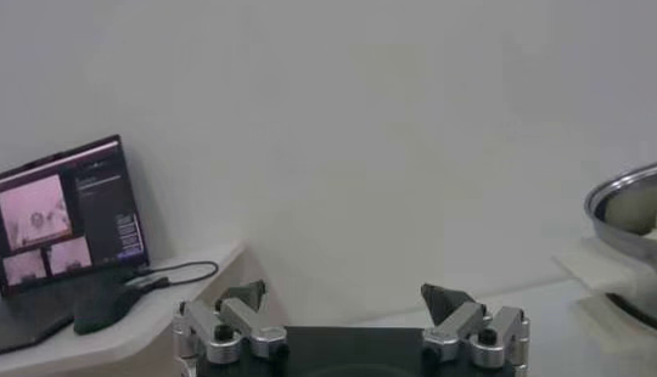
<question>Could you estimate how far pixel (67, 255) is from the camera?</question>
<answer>Close to 0.771 meters.</answer>
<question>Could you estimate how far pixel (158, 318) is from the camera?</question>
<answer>Close to 0.482 meters.</answer>
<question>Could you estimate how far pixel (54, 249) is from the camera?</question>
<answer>Close to 0.776 meters.</answer>
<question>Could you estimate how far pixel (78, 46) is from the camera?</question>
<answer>Close to 0.744 meters.</answer>
